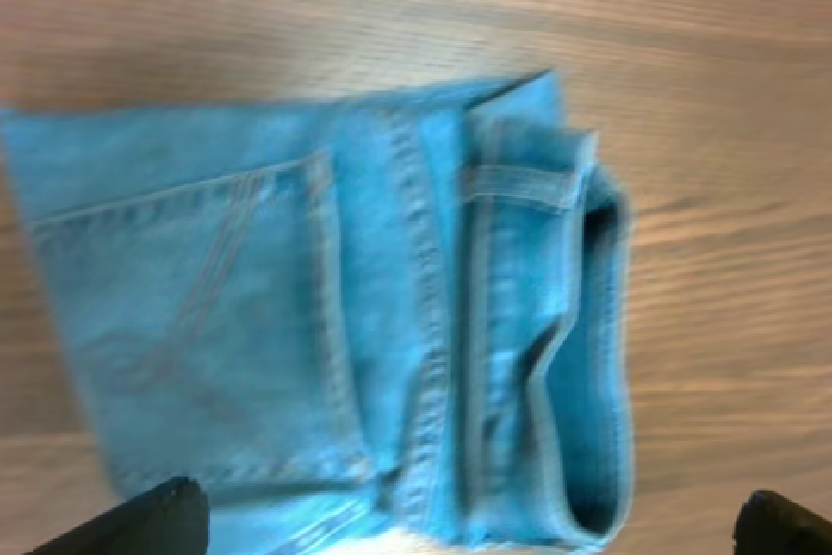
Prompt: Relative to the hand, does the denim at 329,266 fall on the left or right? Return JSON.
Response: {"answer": "left"}

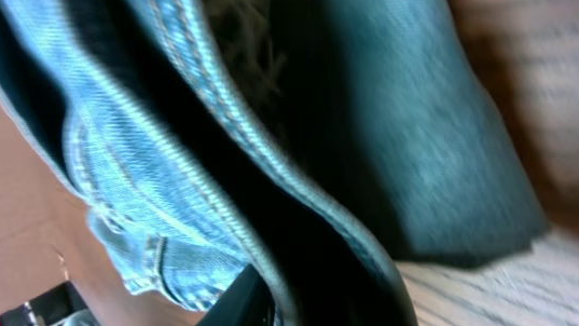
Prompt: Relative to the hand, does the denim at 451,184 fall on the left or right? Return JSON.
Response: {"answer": "right"}

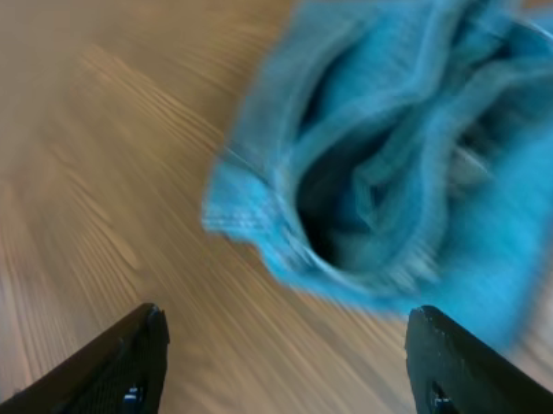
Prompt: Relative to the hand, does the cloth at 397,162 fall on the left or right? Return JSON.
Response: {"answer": "right"}

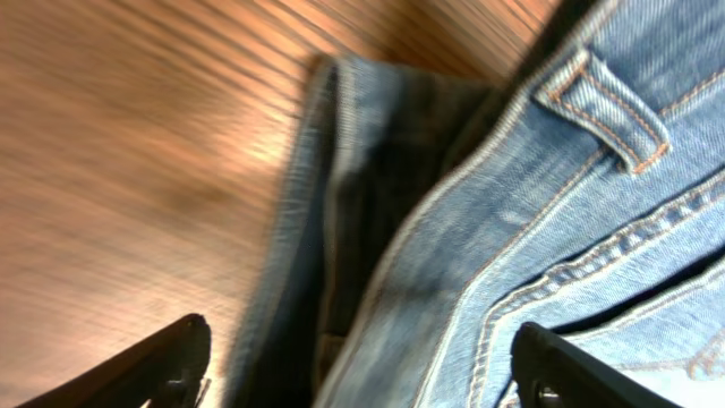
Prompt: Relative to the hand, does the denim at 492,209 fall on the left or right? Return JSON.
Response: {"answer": "right"}

